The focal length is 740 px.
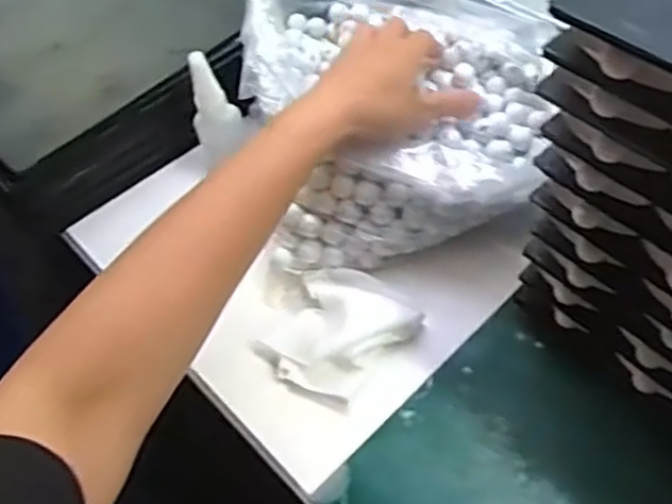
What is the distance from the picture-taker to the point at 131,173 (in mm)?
592

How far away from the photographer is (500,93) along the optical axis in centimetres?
53.4

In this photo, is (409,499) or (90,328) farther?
(409,499)

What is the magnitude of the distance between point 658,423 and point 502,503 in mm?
102

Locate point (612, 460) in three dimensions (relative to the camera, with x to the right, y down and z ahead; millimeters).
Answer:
(159, 118, 420)

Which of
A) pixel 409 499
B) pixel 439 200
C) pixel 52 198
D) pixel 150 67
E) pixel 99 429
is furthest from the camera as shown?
pixel 150 67

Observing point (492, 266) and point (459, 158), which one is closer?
point (459, 158)

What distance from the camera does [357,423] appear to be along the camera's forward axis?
0.47m

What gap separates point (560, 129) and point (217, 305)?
20.4 cm

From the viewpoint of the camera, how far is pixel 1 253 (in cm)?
97.1

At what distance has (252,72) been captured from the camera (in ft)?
1.77

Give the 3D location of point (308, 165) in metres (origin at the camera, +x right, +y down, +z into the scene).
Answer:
(-0.015, -0.051, 0.426)

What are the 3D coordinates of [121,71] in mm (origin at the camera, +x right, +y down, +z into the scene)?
(-175, -150, 612)

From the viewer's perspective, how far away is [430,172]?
18.33 inches

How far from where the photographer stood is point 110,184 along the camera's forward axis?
58.5 cm

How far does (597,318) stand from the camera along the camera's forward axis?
455 millimetres

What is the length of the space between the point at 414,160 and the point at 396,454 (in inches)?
7.12

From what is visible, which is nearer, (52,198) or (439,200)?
(439,200)

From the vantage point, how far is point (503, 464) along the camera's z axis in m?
0.43

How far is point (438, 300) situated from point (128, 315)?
0.22 metres

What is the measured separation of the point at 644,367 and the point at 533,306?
0.297ft

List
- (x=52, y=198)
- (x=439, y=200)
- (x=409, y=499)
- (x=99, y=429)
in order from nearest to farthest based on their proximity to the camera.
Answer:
(x=99, y=429), (x=409, y=499), (x=439, y=200), (x=52, y=198)

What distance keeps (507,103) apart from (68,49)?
348mm
